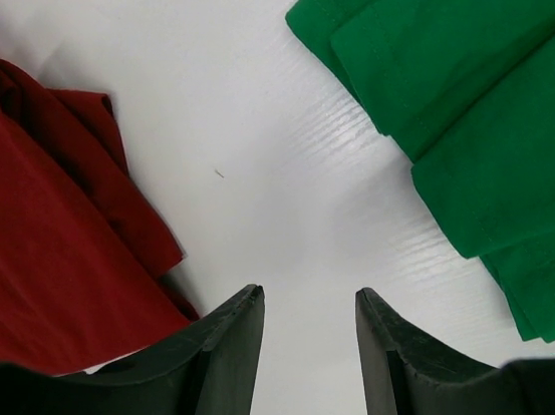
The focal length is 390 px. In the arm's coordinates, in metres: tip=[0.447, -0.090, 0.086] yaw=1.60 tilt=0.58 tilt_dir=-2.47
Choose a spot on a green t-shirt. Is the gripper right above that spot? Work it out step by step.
Green t-shirt: pixel (500, 131)
Going straight down, the gripper lands at: (358, 226)
Offset right in the picture ≈ 0.060 m
Offset up in the picture ≈ 0.053 m
Picture right, in the arm's axes = (cos(yaw), sin(yaw)) = (cos(1.60), sin(1.60)) = (-0.029, 1.000)
Picture up, in the arm's axes = (-sin(yaw), cos(yaw)) = (-1.000, -0.029)
Move = offset right × picture right + offset up × picture up = 0.060 × (-0.029, 1.000) + 0.053 × (-1.000, -0.029) = (-0.055, 0.058) m
Target = tip + move = (0.447, -0.090) + (-0.055, 0.058) = (0.392, -0.032) m
Distance to move = √((-0.055)² + 0.058²) = 0.080 m
Lined up (within 0.02 m)? 0.080 ≥ 0.02, so no
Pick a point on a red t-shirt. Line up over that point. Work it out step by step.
Red t-shirt: pixel (58, 261)
Going straight down, the gripper lands at: (358, 226)
Offset right in the picture ≈ -0.166 m
Offset up in the picture ≈ -0.025 m
Picture right, in the arm's axes = (cos(yaw), sin(yaw)) = (cos(1.60), sin(1.60)) = (-0.029, 1.000)
Picture up, in the arm's axes = (-sin(yaw), cos(yaw)) = (-1.000, -0.029)
Move = offset right × picture right + offset up × picture up = -0.166 × (-0.029, 1.000) + (-0.025) × (-1.000, -0.029) = (0.030, -0.165) m
Target = tip + move = (0.447, -0.090) + (0.030, -0.165) = (0.477, -0.255) m
Distance to move = √(0.030² + (-0.165)²) = 0.168 m
Lined up before the move (within 0.02 m)? 0.168 ≥ 0.02, so no
